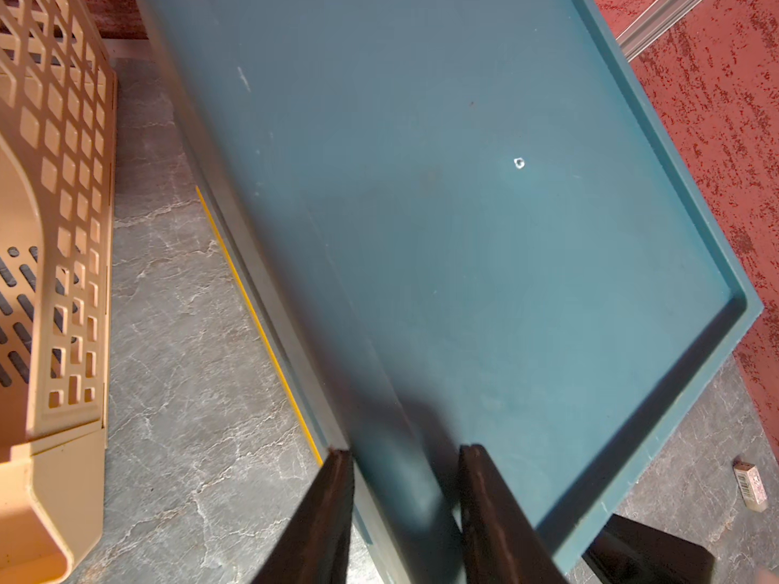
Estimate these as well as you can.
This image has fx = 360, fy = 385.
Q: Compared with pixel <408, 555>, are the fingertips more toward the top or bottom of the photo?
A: top
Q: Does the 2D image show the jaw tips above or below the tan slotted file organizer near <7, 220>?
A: below
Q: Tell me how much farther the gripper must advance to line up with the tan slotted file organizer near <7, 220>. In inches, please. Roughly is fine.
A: 7 inches
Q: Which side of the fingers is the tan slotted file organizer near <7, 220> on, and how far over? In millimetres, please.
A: 274 millimetres left
